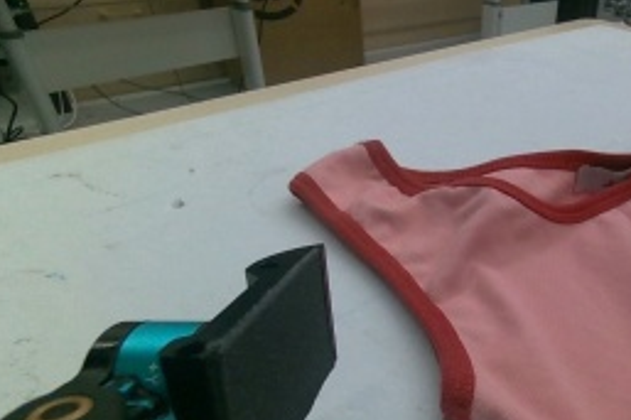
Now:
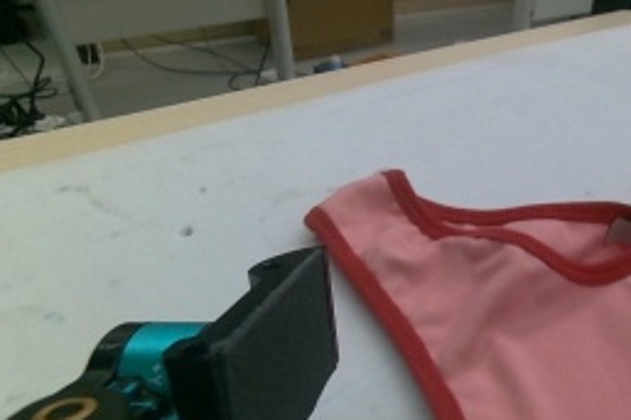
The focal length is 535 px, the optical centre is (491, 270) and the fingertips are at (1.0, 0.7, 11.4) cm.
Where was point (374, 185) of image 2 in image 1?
[354, 154]
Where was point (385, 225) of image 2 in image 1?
[367, 186]
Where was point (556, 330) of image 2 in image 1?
[534, 260]
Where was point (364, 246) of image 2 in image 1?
[348, 203]
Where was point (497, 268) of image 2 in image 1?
[475, 209]
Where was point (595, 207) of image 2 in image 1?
[561, 155]
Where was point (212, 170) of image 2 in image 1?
[199, 155]
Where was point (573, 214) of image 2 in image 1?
[542, 163]
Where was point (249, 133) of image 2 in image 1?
[233, 125]
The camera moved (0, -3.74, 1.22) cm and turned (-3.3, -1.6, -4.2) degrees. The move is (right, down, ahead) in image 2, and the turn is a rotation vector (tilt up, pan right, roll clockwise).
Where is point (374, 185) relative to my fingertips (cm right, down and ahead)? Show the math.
Same point in image 1: (354, 154)
Lens distortion: small
Without the rotation = (354, 154) rotated by (3.3, 1.6, 4.2) degrees = (378, 113)
Disparity in y = 113 - 185 = -72 px
Pixels from centre = 113 - 270 = -157 px
Depth = (focal length * move down - pixels from centre * move ahead) / disparity = (535 * (-3.74) - (-157) * 1.22) / (-72) = (-2000.9 - (-191.54)) / (-72) = -1809.36 / (-72) = 25.1 cm
Right of the camera = (x - centre x) * depth / focal length = (374 - 491) * 25.1 / 535 = -5.5 cm
Down from the camera = (y - centre y) * depth / focal length = (185 - 270) * 25.1 / 535 = -4.0 cm
Offset = (right, down, depth) - fingertips = (-5.5, -4.0, 25.1) - (1.0, 0.7, 11.4) = (-6.5, -4.7, 13.7) cm
Between the fingers? no
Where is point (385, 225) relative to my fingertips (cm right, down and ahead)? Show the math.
Same point in image 1: (367, 186)
Lens distortion: small
Without the rotation = (367, 186) rotated by (3.3, 1.6, 4.2) degrees = (389, 146)
Disparity in y = 146 - 225 = -79 px
Pixels from centre = 146 - 270 = -124 px
Depth = (focal length * move down - pixels from centre * move ahead) / disparity = (535 * (-3.74) - (-124) * 1.22) / (-79) = (-2000.9 - (-151.28)) / (-79) = -1849.62 / (-79) = 23.4 cm
Right of the camera = (x - centre x) * depth / focal length = (385 - 491) * 23.4 / 535 = -4.6 cm
Down from the camera = (y - centre y) * depth / focal length = (225 - 270) * 23.4 / 535 = -2.0 cm
Offset = (right, down, depth) - fingertips = (-4.6, -2.0, 23.4) - (1.0, 0.7, 11.4) = (-5.6, -2.7, 12.0) cm
Between the fingers? no
